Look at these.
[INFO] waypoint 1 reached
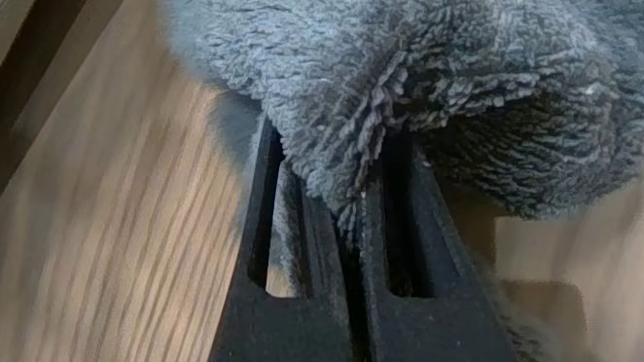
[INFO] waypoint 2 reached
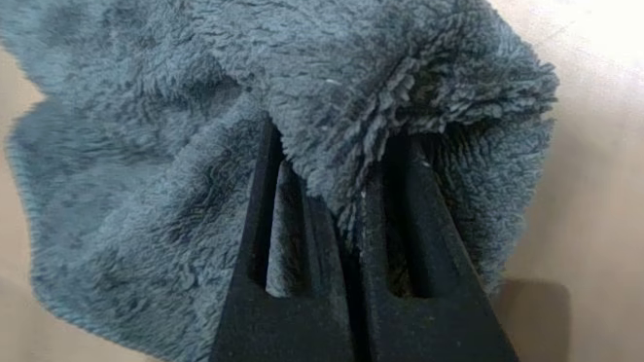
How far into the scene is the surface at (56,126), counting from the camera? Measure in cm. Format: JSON {"value_cm": 15.5}
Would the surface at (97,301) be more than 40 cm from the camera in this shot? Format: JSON {"value": false}
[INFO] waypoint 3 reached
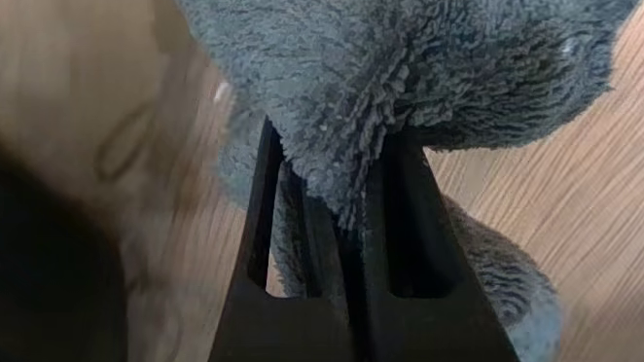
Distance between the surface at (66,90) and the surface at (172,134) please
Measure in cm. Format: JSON {"value_cm": 9.1}
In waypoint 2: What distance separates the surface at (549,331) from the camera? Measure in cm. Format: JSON {"value_cm": 16.8}
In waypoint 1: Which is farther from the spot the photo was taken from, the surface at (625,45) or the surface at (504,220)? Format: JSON {"value": "surface at (504,220)"}
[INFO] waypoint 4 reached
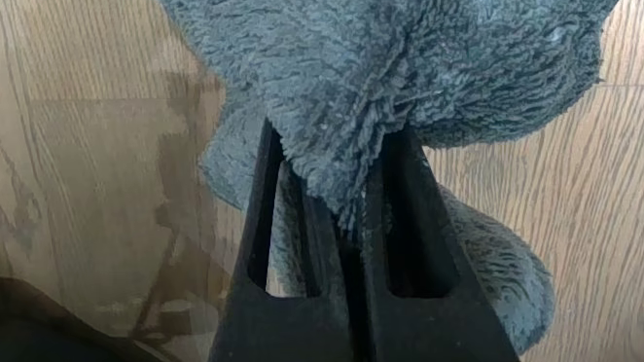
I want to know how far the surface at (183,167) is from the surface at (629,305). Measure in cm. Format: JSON {"value_cm": 38.7}
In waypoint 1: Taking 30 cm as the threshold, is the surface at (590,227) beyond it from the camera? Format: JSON {"value": false}
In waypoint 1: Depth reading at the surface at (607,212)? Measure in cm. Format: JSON {"value_cm": 15.6}
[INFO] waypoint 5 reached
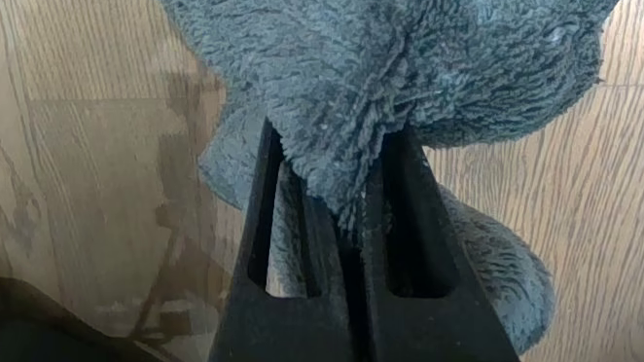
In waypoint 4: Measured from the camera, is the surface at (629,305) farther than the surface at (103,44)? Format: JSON {"value": true}
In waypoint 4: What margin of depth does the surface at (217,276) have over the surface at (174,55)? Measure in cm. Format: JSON {"value_cm": 8.6}
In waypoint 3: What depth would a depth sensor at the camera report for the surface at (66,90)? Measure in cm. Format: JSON {"value_cm": 48.6}
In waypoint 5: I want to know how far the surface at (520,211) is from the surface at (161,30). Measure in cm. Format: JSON {"value_cm": 31.3}
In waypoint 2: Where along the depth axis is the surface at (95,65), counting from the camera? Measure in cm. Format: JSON {"value_cm": 14.7}
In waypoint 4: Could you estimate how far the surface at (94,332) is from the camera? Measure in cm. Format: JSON {"value_cm": 57.8}
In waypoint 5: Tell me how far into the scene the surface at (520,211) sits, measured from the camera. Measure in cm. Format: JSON {"value_cm": 50.9}
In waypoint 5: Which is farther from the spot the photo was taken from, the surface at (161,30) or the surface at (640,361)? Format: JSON {"value": "surface at (640,361)"}
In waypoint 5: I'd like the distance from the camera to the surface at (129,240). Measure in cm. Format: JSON {"value_cm": 53.8}
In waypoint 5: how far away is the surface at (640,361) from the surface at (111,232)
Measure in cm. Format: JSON {"value_cm": 47.2}
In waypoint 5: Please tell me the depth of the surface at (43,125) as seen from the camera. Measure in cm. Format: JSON {"value_cm": 49.2}
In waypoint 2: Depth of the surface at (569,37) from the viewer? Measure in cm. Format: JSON {"value_cm": 15.6}
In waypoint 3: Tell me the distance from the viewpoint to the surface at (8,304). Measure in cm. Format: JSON {"value_cm": 39.6}
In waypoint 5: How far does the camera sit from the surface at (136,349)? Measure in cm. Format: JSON {"value_cm": 58.3}
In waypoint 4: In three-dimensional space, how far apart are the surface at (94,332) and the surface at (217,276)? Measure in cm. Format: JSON {"value_cm": 13.3}
